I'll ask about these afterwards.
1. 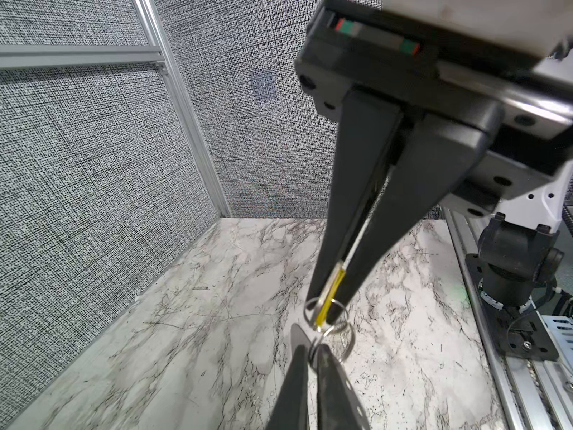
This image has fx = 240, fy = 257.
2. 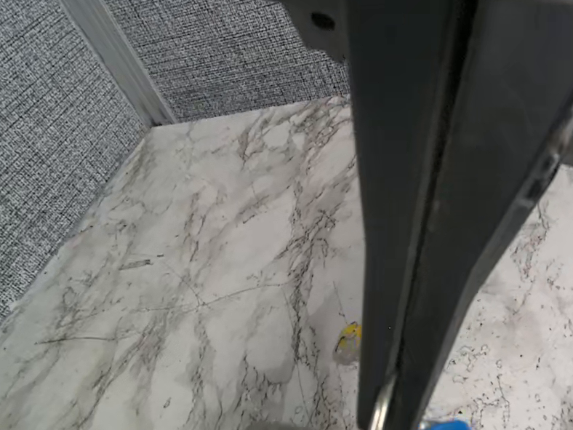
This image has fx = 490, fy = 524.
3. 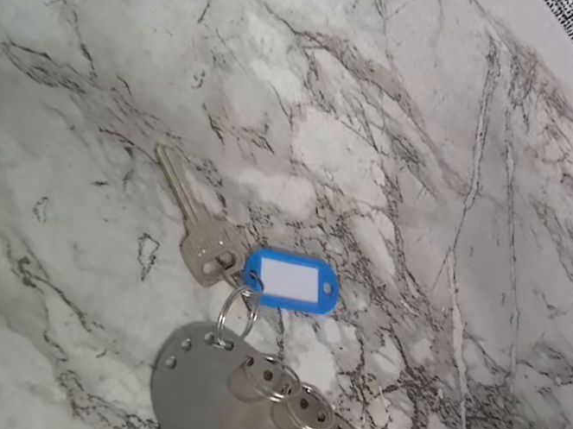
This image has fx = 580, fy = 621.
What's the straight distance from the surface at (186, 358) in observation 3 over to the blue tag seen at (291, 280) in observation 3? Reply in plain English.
2.3 in
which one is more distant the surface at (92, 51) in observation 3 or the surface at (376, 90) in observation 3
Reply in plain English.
The surface at (376, 90) in observation 3.
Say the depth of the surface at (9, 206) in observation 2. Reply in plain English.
Depth: 27.8 in.
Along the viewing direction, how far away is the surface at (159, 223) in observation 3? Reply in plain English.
That's 8.6 in.
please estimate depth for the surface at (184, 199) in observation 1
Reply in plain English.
The surface at (184, 199) in observation 1 sits about 31.2 in away.
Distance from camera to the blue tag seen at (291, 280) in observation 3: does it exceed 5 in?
yes
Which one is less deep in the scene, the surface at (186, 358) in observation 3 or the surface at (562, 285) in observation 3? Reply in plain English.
That's the surface at (186, 358) in observation 3.
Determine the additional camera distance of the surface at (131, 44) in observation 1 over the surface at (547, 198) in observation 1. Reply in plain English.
Just about 14.8 in.
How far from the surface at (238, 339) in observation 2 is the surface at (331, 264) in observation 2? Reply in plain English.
Approximately 4.3 in.
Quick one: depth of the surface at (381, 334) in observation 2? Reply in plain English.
3.4 in or so.
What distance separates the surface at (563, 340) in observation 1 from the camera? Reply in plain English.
11.8 in from the camera.
